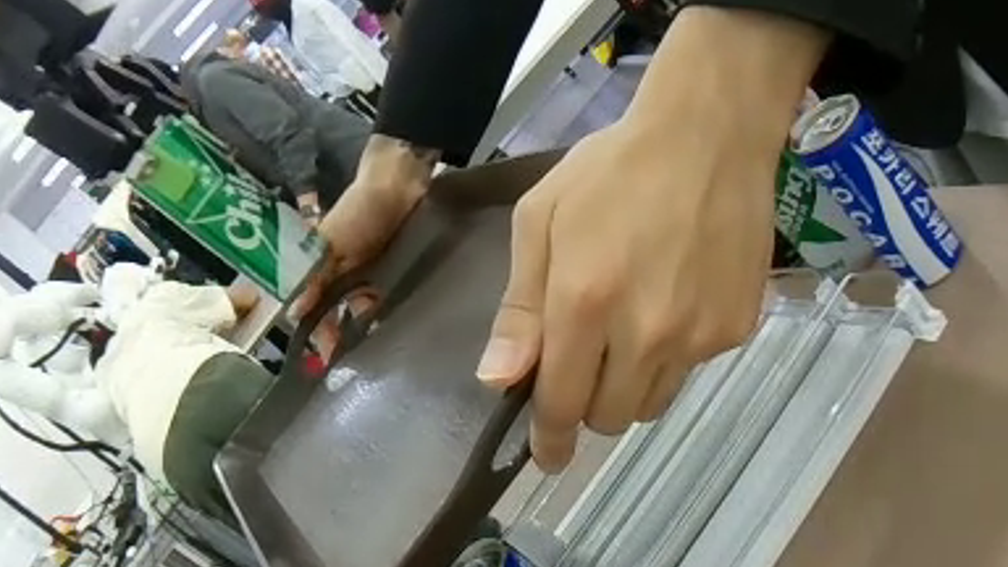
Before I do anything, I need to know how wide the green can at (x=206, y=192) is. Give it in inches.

2 inches

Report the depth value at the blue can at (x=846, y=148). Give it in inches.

21 inches

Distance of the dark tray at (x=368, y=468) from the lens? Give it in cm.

56 centimetres

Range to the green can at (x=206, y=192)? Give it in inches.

21 inches

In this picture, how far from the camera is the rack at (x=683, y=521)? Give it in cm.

62 centimetres

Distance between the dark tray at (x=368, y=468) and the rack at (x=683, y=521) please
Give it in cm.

21 centimetres

